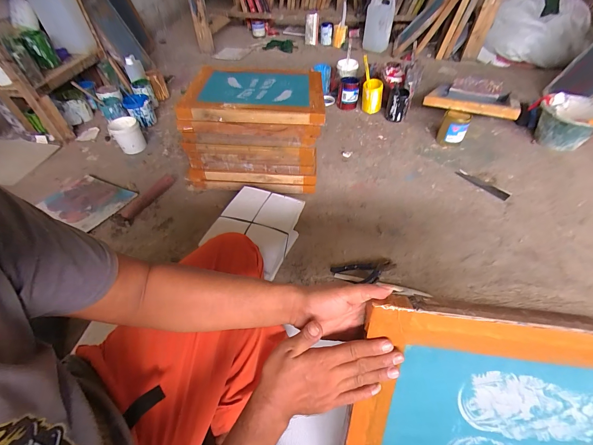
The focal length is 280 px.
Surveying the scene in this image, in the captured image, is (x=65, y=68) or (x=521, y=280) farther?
(x=65, y=68)

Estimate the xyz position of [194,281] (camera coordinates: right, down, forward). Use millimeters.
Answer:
(-143, 83, 386)

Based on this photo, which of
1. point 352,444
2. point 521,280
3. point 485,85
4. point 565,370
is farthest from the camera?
point 485,85

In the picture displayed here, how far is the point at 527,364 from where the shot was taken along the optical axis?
13.28 inches

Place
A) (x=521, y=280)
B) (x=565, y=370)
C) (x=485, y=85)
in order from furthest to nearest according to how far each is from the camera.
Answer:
(x=485, y=85), (x=521, y=280), (x=565, y=370)

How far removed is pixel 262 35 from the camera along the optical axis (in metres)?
2.008

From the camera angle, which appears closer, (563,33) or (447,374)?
(447,374)

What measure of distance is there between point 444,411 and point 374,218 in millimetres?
651

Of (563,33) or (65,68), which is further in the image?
(563,33)

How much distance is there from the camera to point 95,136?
1.232 metres

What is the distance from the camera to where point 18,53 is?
1.030 metres

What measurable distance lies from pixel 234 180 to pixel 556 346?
92.1 cm

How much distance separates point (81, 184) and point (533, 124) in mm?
1849

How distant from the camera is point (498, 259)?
0.832 metres

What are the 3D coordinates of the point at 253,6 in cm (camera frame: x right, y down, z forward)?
(-31.7, -159.2, 202.5)

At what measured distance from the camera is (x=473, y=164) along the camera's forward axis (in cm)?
111.0

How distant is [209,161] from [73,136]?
0.724m

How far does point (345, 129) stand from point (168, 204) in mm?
843

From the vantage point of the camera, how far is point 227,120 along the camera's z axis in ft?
2.793

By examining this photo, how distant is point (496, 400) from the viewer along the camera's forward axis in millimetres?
356

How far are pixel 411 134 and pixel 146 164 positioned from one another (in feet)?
3.790

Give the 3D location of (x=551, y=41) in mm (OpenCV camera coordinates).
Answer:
(1330, -944, 1435)

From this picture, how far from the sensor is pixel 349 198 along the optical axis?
1.039 metres
